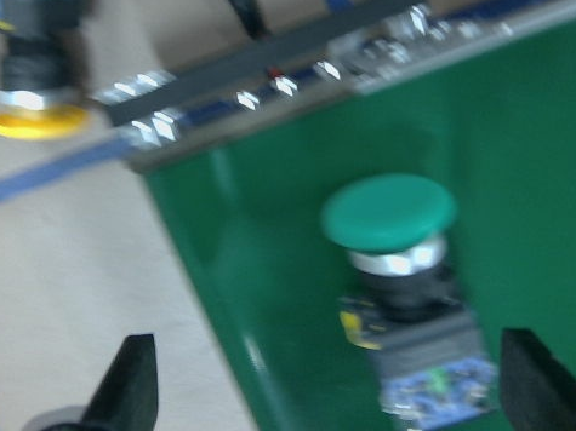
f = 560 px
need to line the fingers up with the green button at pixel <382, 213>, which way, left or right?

right

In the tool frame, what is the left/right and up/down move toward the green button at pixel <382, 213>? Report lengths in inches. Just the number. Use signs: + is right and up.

0.8, 1.2

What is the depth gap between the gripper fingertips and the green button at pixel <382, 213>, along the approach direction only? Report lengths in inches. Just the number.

1.1

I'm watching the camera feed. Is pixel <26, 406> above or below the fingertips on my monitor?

below

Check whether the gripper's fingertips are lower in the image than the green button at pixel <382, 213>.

yes

